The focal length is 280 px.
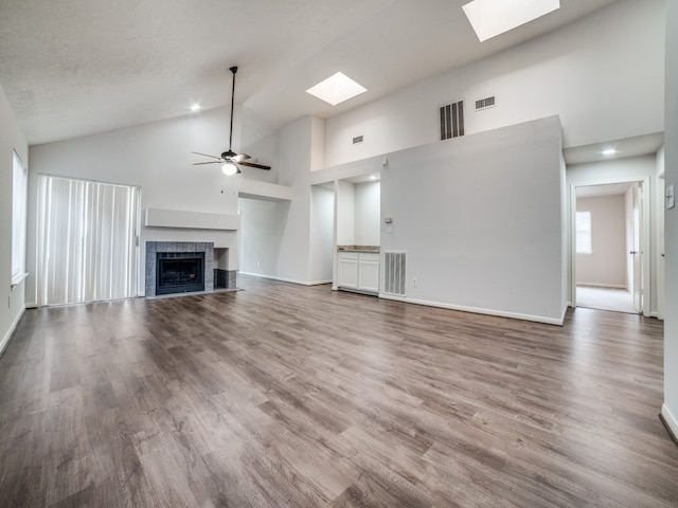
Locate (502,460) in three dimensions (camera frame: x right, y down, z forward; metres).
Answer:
(0.80, 1.01, 1.36)

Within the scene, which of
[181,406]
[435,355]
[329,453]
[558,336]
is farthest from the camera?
[558,336]

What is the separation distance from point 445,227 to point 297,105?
477 centimetres

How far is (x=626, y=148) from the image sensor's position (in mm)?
4207

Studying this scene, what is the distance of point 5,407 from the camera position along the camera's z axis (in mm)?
1758

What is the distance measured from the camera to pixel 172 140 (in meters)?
5.59

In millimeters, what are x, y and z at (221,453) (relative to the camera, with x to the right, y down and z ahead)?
(-581, 991, 1385)

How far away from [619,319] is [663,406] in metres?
3.24

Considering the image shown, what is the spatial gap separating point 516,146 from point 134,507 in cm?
519

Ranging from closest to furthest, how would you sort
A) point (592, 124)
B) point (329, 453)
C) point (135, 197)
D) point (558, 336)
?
point (329, 453) → point (558, 336) → point (592, 124) → point (135, 197)

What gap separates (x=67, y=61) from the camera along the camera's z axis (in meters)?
2.42

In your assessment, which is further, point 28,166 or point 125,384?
point 28,166

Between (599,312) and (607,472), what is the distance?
442 cm

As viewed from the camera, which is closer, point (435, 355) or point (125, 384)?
point (125, 384)

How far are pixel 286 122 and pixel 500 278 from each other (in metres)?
6.75

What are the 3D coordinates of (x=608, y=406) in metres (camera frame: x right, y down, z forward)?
(1.78, 1.01, 1.84)

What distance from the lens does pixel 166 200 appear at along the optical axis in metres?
5.56

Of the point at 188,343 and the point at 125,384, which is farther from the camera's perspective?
the point at 188,343

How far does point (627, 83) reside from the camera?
3844 mm

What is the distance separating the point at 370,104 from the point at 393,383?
6.58 m

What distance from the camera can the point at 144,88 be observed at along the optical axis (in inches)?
143

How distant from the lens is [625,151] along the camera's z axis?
4.34 meters

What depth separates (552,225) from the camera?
379cm
